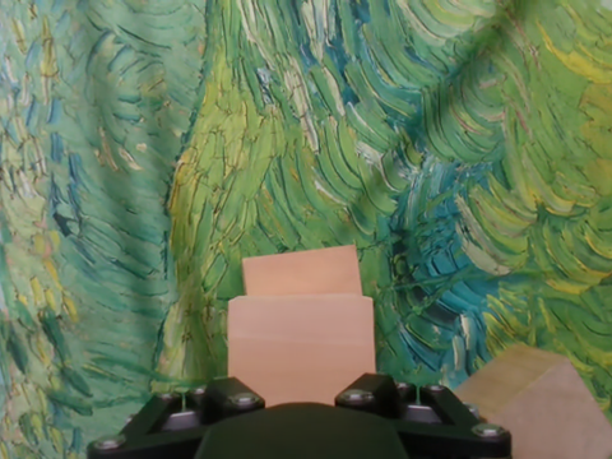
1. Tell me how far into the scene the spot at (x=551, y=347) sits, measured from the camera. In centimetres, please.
approx. 37.3 cm
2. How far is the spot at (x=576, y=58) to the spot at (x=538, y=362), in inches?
approx. 8.4 in
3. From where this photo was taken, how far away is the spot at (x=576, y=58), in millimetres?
approx. 396 mm
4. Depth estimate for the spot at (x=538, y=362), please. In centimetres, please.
approx. 32.7 cm
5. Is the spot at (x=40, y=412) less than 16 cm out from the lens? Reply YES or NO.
NO
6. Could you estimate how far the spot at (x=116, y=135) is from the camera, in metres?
approx. 0.347 m
